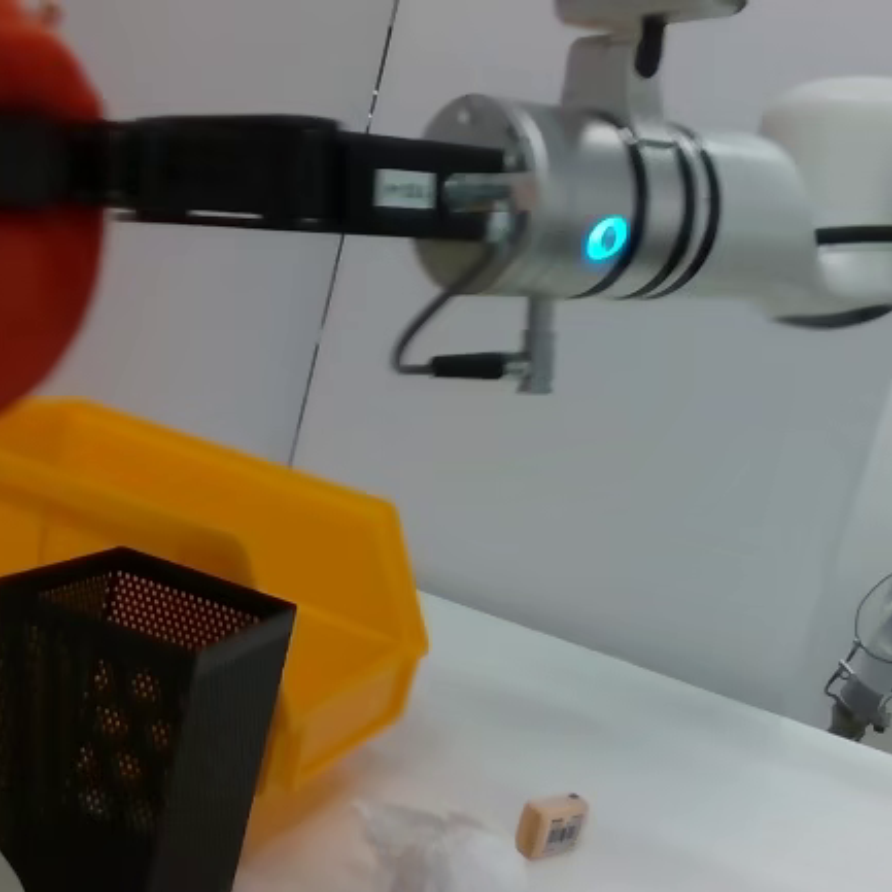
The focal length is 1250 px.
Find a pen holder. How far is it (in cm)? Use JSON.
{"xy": [130, 668], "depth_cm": 37.6}
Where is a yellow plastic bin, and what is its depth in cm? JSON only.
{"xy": [52, 483], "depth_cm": 47.9}
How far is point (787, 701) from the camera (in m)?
0.87
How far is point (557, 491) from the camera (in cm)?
89.2
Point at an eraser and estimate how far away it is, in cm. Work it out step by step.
Position in the image: (551, 825)
Edge pixels: (547, 797), (558, 854)
Apparent size = √((558 − 547)² + (854 − 797)²) = 58 px
Physical size ≈ 2.6 cm
Depth = focal length × physical size / apparent size = 1250 × 2.6 / 58 = 56.0 cm
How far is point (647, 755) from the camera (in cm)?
69.8
